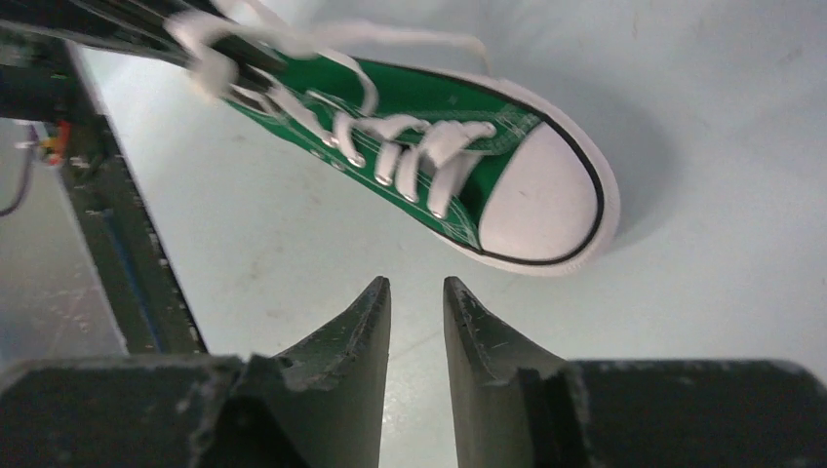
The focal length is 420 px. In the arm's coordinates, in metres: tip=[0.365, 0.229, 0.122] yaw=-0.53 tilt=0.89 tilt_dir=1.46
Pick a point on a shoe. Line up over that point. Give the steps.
Shoe: pixel (460, 146)
Going straight down, the gripper lands at: (488, 254)
Gap right in the picture ≈ -0.010 m
Gap up in the picture ≈ 0.056 m
Picture right, in the arm's axes = (cos(yaw), sin(yaw)) = (cos(-0.53), sin(-0.53)) = (0.863, -0.506)
Picture up, in the arm's axes = (-sin(yaw), cos(yaw)) = (0.506, 0.863)
Move = gap right × picture right + gap up × picture up = -0.010 × (0.863, -0.506) + 0.056 × (0.506, 0.863) = (0.020, 0.053) m
Goal = tip + move = (0.365, 0.229) + (0.020, 0.053) = (0.385, 0.282) m
Length of the move = √(0.020² + 0.053²) = 0.057 m
Lined up already (within 0.02 m)? 0.057 ≥ 0.02, so no
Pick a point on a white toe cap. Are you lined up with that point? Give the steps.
White toe cap: pixel (541, 207)
Going straight down, the gripper lands at: (488, 254)
Gap right in the picture ≈ 0.028 m
Gap up in the picture ≈ 0.026 m
Picture right, in the arm's axes = (cos(yaw), sin(yaw)) = (cos(-0.53), sin(-0.53)) = (0.863, -0.506)
Picture up, in the arm's axes = (-sin(yaw), cos(yaw)) = (0.506, 0.863)
Move = gap right × picture right + gap up × picture up = 0.028 × (0.863, -0.506) + 0.026 × (0.506, 0.863) = (0.037, 0.008) m
Goal = tip + move = (0.365, 0.229) + (0.037, 0.008) = (0.402, 0.237) m
Length of the move = √(0.037² + 0.008²) = 0.038 m
Lined up (within 0.02 m)? 0.038 ≥ 0.02, so no
